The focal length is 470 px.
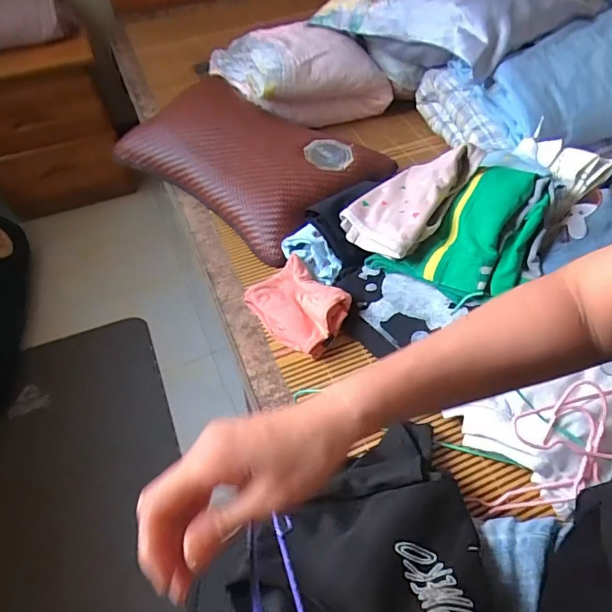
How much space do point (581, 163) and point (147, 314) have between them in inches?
44.15

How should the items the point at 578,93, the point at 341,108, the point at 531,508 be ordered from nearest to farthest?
1. the point at 531,508
2. the point at 578,93
3. the point at 341,108

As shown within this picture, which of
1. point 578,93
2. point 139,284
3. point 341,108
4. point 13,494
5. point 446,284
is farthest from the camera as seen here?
point 139,284

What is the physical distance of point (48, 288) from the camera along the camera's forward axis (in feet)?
4.793

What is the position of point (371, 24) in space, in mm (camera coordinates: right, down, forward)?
(130, -559, 939)

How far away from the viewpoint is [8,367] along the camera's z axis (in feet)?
3.817

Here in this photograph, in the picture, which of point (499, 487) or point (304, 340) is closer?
point (499, 487)

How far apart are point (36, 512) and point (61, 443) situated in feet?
0.528

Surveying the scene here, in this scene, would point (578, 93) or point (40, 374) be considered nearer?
point (578, 93)

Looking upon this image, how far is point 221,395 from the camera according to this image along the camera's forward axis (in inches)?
49.97

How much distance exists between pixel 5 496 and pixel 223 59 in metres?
1.110

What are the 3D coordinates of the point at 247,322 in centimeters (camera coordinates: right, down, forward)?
(-8.4, 2.3, 67.8)

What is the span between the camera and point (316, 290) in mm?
662

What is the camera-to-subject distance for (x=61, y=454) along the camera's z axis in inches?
46.53

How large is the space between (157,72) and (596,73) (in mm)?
975

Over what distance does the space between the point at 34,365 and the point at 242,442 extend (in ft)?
3.732

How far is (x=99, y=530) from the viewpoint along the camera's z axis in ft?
3.826

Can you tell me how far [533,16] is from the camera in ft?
2.763

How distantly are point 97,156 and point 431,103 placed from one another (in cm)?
92.5

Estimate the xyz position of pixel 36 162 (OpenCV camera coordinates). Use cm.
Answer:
(-75.9, -40.2, 132.7)

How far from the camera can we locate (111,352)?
124.9 cm

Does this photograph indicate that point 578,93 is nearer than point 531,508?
No

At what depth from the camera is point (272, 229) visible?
0.745m
